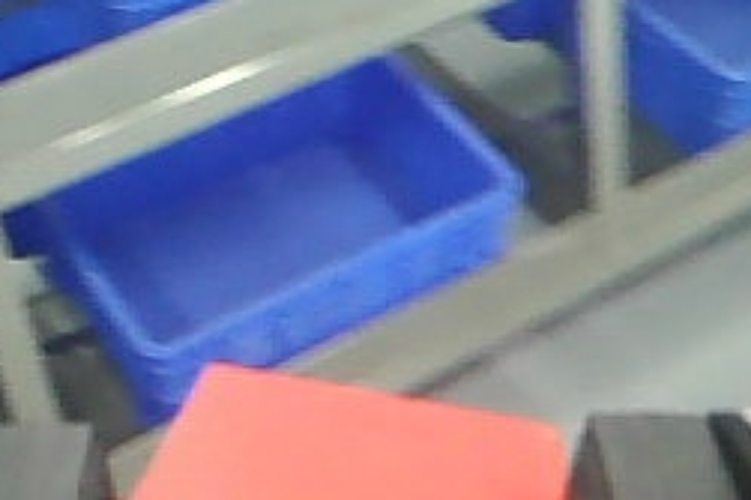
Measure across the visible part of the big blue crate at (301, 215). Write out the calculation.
Actual span ≈ 40.7 cm
Edge pixels: (95, 313), (473, 134)
Span in the image = √((473 - 95)² + (313 - 134)²) = 418 px
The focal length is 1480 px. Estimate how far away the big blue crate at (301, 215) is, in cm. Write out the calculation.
Depth = focal length × actual span / span in the image = 1480 × 40.7 / 418 = 144.1 cm
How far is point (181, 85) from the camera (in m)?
1.169
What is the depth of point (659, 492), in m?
0.098
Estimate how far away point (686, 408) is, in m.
1.518
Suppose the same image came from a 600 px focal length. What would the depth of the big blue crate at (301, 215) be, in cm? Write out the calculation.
Depth = focal length × actual span / span in the image = 600 × 40.7 / 418 = 58.4 cm
